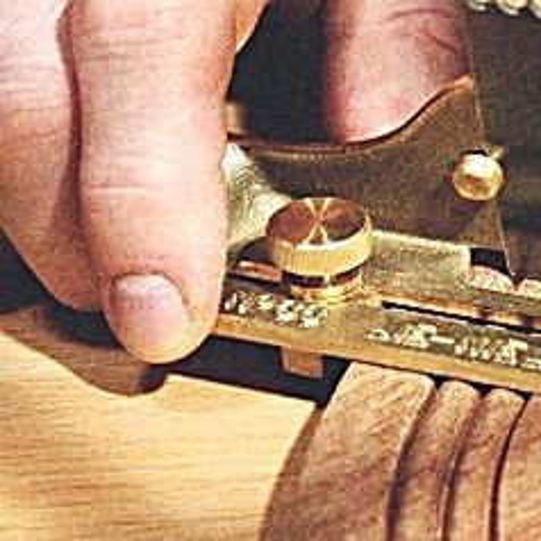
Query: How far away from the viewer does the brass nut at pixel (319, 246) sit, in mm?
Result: 417
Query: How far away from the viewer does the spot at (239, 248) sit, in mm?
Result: 433
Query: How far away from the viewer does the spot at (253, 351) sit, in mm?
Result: 436
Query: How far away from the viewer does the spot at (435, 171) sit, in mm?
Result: 426
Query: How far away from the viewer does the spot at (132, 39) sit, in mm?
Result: 434
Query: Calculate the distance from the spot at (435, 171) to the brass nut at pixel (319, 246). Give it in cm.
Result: 2.3
